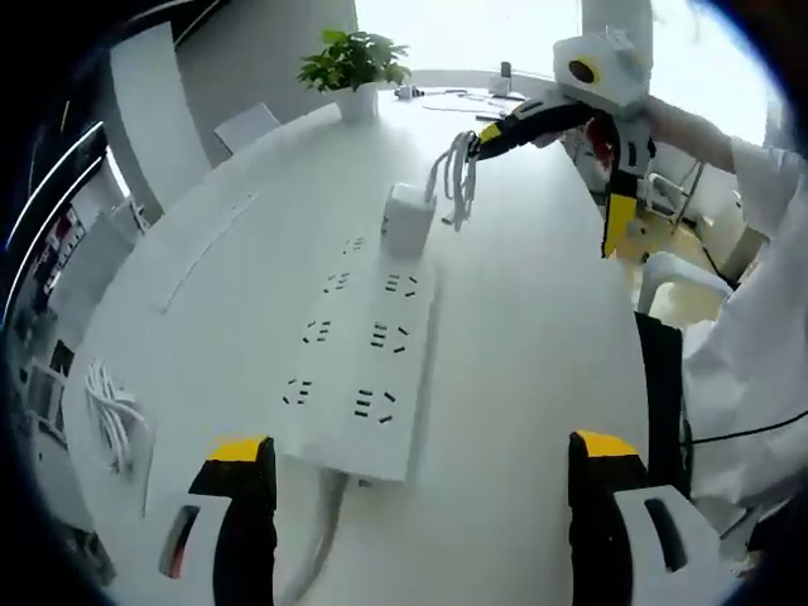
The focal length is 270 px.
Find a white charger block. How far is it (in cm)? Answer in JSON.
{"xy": [408, 213], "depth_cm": 17.3}
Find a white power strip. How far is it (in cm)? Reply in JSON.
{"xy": [349, 398], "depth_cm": 14.2}
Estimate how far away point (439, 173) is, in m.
0.352
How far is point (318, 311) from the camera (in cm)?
18.1
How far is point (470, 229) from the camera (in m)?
0.266
